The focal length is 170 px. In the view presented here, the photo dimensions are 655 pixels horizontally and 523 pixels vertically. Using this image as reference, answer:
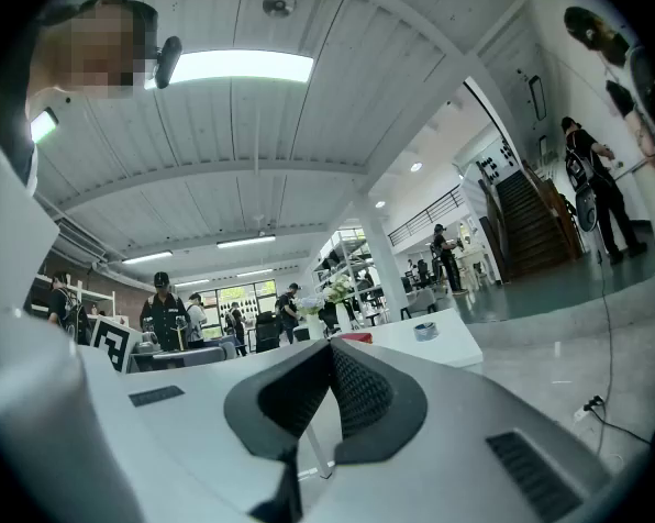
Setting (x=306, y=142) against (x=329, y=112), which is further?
(x=306, y=142)

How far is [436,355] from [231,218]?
334.6 cm

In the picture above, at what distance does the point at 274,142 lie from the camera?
1659 mm

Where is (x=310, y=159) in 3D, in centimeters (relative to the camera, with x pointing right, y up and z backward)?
(-24.1, 141.6, -208.0)

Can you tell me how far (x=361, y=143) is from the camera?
1.97 metres

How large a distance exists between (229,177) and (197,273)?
11.778 feet

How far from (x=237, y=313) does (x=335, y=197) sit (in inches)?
149.89

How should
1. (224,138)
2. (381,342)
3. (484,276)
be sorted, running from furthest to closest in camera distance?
(484,276) → (224,138) → (381,342)

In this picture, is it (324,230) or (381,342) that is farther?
(324,230)

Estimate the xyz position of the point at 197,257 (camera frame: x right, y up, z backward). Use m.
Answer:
(-3.390, 0.080, -3.685)

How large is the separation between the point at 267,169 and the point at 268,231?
1.87 meters

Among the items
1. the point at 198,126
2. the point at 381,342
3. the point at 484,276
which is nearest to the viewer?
the point at 381,342

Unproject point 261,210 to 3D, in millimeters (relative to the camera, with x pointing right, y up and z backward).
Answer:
(-1221, 932, -2844)

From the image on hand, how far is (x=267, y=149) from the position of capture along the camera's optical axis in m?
1.73

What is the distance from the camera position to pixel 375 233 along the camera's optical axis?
99.12 inches

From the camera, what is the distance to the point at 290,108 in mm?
1309

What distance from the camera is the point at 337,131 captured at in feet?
5.63

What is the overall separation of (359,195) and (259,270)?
369.4cm

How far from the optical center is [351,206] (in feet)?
10.11

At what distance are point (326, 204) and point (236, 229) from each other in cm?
193.5

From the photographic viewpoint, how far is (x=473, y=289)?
9.134 ft

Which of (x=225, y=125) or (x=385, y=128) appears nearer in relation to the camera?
(x=225, y=125)

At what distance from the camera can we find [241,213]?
275.0 cm
